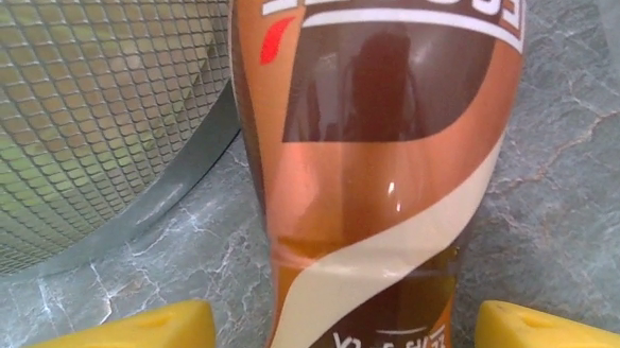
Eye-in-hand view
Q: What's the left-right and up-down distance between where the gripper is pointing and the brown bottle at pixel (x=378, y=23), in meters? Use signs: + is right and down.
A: 0.00, -0.06
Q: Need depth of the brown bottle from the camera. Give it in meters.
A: 0.06
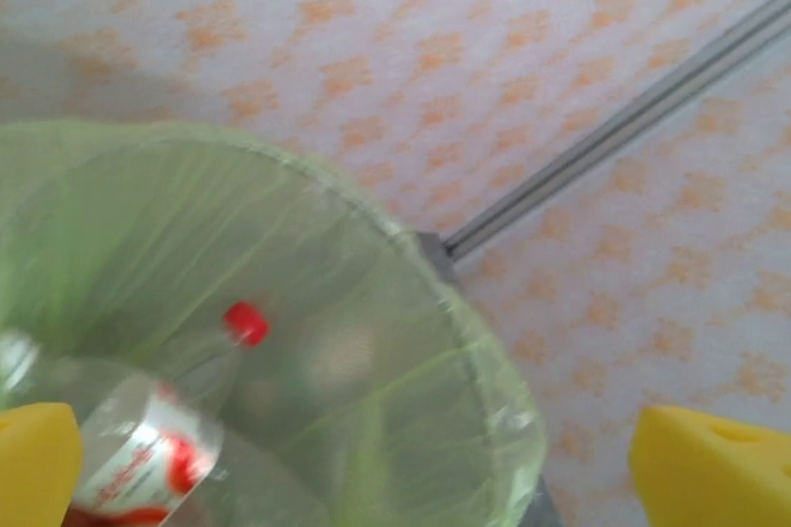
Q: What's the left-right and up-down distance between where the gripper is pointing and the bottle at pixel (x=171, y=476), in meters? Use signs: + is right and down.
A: -0.09, 0.16
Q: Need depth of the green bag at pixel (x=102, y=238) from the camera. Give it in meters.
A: 0.29
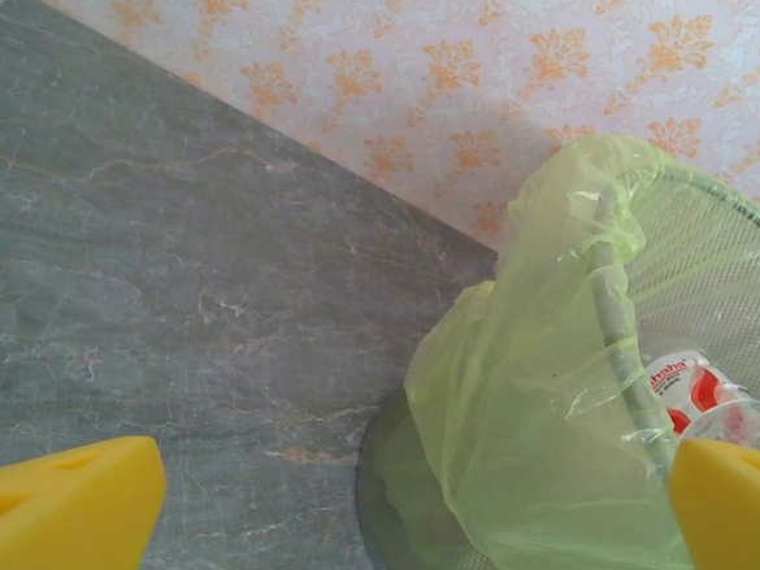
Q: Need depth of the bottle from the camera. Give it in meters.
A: 0.29
